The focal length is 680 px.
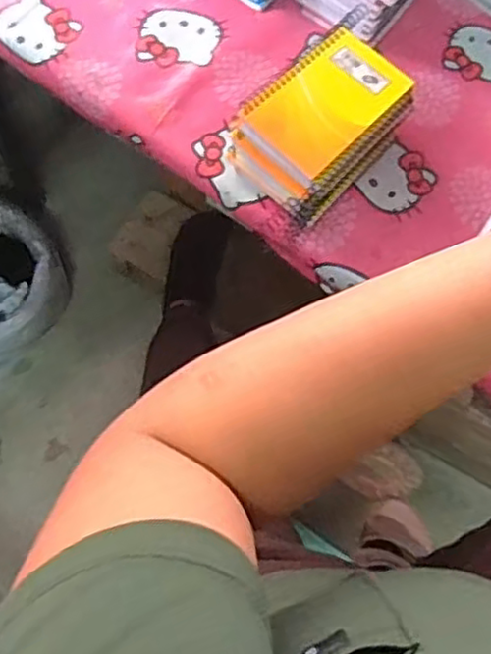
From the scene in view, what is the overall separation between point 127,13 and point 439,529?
106.5cm

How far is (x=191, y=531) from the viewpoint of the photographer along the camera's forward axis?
0.245 m

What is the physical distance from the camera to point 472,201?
0.623 meters

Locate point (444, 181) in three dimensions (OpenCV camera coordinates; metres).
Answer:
(0.184, -0.136, 0.626)

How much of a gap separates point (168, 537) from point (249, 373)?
89 mm

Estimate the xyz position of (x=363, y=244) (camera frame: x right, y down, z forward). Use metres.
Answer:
(0.105, -0.075, 0.604)

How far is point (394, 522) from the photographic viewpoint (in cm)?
106.5

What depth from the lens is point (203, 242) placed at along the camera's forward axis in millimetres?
1166

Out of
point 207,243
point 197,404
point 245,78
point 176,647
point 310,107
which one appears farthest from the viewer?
point 207,243

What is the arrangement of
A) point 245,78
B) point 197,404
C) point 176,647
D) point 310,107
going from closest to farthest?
1. point 176,647
2. point 197,404
3. point 310,107
4. point 245,78

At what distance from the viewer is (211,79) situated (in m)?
0.636

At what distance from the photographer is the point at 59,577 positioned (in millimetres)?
239

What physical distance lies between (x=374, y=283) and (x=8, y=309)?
95.8 cm

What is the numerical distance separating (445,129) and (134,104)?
0.298 metres

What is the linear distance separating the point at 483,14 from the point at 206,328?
0.593 meters

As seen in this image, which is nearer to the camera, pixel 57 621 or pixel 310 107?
pixel 57 621

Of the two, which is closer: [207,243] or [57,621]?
[57,621]

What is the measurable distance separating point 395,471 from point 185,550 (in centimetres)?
98.2

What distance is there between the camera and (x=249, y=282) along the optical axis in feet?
3.933

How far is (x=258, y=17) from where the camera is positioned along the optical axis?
0.660m

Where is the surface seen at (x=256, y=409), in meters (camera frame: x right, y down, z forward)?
(0.005, 0.035, 0.301)

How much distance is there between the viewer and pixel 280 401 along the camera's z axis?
0.995 ft

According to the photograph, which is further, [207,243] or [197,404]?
[207,243]
